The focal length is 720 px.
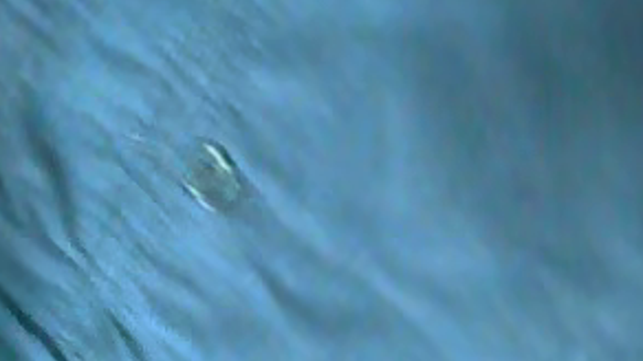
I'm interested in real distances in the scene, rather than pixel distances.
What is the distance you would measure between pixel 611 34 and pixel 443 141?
53 millimetres

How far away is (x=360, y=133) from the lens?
0.728ft

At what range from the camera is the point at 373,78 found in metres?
0.221

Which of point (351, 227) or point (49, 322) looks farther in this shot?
point (49, 322)

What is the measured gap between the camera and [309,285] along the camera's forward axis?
0.226 meters

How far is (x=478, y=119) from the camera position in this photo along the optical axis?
214 millimetres

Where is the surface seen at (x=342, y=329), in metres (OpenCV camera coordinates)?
(0.006, 0.047, 0.223)

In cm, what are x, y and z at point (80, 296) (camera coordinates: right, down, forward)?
(-8.5, 4.1, 24.4)

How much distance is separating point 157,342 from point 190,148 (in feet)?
0.219

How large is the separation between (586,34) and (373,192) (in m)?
0.074

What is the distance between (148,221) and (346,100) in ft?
0.255

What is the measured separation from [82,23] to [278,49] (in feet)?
0.236

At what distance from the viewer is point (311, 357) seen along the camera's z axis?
225mm

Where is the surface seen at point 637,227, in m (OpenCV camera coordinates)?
(0.086, 0.013, 0.205)

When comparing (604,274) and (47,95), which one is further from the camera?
(47,95)

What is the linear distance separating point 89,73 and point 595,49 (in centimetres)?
16.0

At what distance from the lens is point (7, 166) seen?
0.822 ft

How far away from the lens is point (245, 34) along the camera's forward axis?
0.754ft

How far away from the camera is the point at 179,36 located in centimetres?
23.5

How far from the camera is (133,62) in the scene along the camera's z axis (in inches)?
9.41
